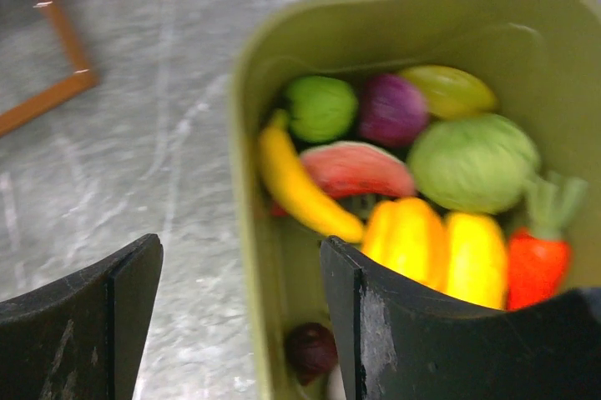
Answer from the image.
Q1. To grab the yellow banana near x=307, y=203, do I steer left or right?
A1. right

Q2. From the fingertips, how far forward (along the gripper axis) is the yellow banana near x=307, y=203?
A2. approximately 5.1 in

